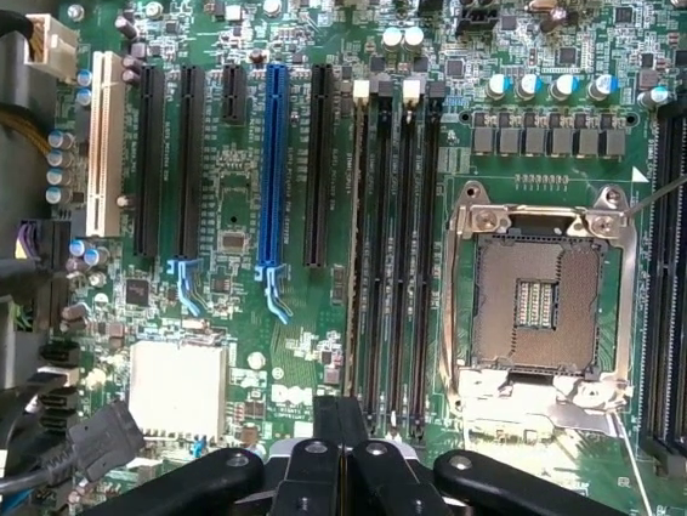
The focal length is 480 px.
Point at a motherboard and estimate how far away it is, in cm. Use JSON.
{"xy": [424, 142], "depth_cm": 20.9}
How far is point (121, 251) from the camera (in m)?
0.236
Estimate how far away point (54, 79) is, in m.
0.239
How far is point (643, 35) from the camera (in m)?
0.197
